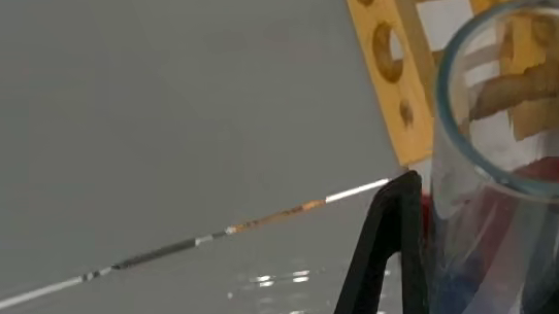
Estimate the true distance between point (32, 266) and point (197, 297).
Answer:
3.6 inches
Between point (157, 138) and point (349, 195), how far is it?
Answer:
5.0 inches
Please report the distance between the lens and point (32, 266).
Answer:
16.1 inches
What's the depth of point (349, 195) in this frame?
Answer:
18.0 inches
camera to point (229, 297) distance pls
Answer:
16.9 inches
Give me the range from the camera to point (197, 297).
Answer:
16.7 inches
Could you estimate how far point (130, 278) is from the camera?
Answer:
16.5 inches
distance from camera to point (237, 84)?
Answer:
17.7 inches
